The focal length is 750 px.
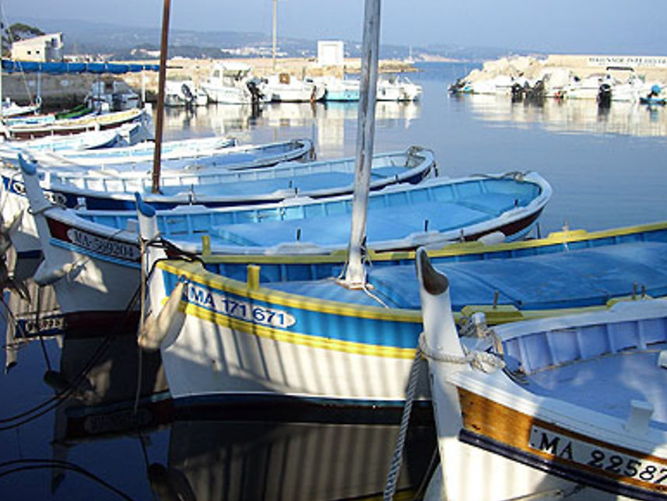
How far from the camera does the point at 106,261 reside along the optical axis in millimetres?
12508

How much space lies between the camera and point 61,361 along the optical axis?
1228 cm

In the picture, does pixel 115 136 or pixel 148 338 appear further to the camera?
pixel 115 136

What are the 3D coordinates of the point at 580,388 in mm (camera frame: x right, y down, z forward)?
(2373, 1329, 7156)

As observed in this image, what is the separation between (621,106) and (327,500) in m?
66.0

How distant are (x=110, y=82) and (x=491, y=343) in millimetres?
62417

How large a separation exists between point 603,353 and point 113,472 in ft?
19.1

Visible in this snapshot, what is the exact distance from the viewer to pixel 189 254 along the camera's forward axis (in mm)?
9617

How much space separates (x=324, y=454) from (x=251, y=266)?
2.51 m

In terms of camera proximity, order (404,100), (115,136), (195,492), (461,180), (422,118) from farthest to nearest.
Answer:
(404,100) → (422,118) → (115,136) → (461,180) → (195,492)

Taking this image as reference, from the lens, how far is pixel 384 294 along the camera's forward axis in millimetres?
9677

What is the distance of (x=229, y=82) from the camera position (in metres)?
69.3

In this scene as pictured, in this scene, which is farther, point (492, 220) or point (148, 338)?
point (492, 220)

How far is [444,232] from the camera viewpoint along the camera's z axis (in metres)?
13.4

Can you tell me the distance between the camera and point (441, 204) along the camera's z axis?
15.5 metres

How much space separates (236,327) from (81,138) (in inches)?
769

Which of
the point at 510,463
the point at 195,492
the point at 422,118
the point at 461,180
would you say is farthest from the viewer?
the point at 422,118

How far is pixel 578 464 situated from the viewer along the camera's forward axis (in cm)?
603

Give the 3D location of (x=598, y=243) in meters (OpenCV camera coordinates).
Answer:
(4.46, -0.11, 12.54)

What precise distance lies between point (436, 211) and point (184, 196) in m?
5.22

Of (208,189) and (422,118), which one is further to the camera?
(422,118)

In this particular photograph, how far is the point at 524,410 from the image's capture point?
6.03 metres

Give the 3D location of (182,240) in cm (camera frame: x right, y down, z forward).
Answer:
(-254, -16, 1261)
